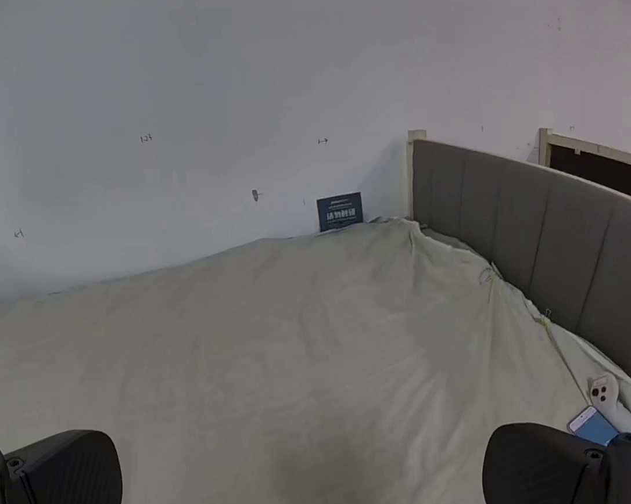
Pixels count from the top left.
The camera's distance to the point at column 140, row 234 comes out to 1105mm.
Between the point at column 194, row 380 and the point at column 171, row 63, the greater distance from the camera belongs to the point at column 171, row 63.
A straight line from the point at column 171, row 63 to the point at column 194, row 380 would be 974mm long.
